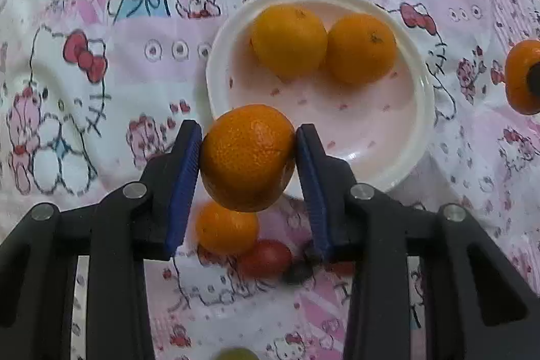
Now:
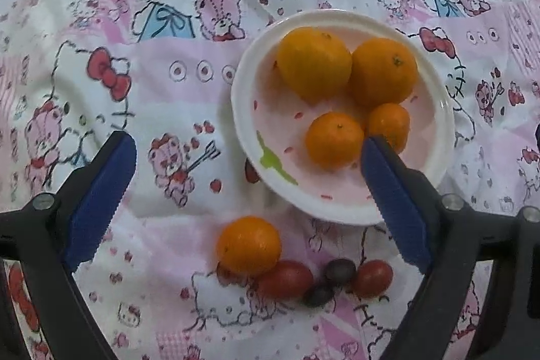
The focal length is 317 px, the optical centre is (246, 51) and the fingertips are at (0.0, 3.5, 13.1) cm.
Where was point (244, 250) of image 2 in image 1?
[221, 230]
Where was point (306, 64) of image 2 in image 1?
[280, 43]
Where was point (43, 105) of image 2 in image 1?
[22, 91]
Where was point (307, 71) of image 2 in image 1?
[281, 50]
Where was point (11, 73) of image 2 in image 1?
out of view
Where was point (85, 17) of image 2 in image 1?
out of view
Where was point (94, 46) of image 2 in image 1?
[70, 29]
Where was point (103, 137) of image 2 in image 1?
[82, 121]
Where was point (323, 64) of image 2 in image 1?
[297, 43]
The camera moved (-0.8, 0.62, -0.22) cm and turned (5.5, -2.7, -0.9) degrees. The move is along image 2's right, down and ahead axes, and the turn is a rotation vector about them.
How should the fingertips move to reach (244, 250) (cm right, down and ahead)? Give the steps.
Same point in image 1: (221, 230)
Lens distortion: too large to triangulate
Depth by eye: about 16.7 cm
Right of the camera: about -0.1 cm
Down from the camera: about 12.3 cm
From the fingertips = (right, down, depth) - fingertips = (-0.1, 12.3, 16.7) - (0.0, 3.5, 13.1) = (-0.1, 8.8, 3.6) cm
Would closing now pinch that exact spot? no
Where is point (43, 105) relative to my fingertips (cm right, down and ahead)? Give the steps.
Same point in image 1: (22, 91)
Lens distortion: too large to triangulate
Depth by eye: about 21.6 cm
Right of the camera: about -16.5 cm
Down from the camera: about 4.4 cm
From the fingertips = (right, down, depth) - fingertips = (-16.5, 4.4, 21.6) - (0.0, 3.5, 13.1) = (-16.5, 0.9, 8.5) cm
Would closing now pinch that exact spot? no
